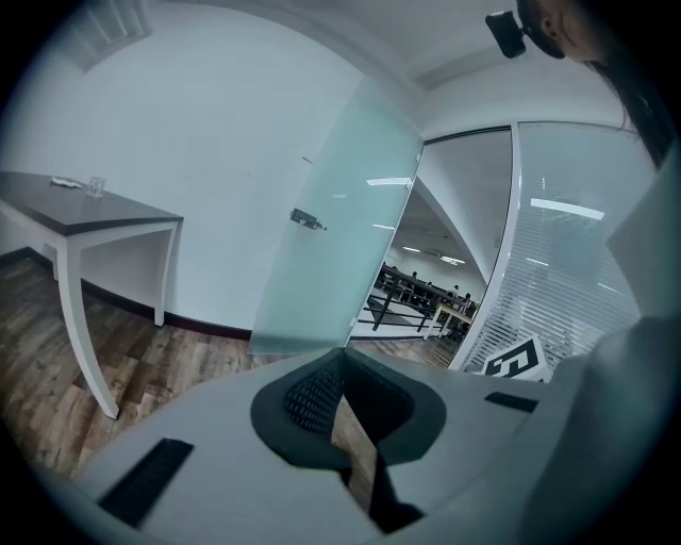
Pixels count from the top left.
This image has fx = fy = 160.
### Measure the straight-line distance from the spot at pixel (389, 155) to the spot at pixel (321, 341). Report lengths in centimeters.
189 centimeters

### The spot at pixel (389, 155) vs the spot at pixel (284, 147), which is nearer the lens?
The spot at pixel (284, 147)

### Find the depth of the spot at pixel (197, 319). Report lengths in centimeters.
96 centimeters

